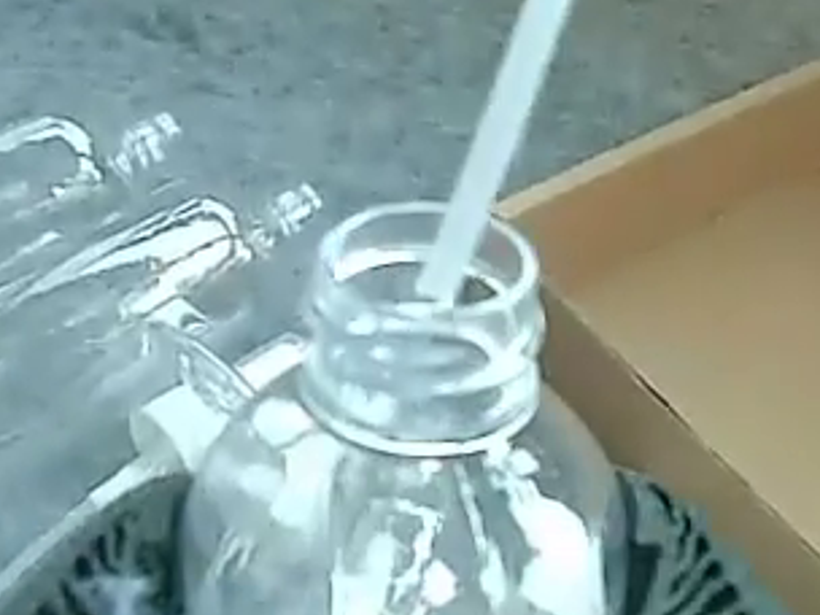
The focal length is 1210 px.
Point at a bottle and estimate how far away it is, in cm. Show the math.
Location: (395, 521)
Opposite edges: (183, 554), (603, 586)
Size in the image = sqrt((603 - 183)^2 + (586 - 554)^2) = 421 px
Physical size: about 3.9 cm
Distance from the camera = focal length * physical size / size in the image = 1210 * 3.9 / 421 = 11.2 cm
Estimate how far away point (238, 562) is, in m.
0.110
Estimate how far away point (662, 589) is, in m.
0.105
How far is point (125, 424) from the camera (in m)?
0.277
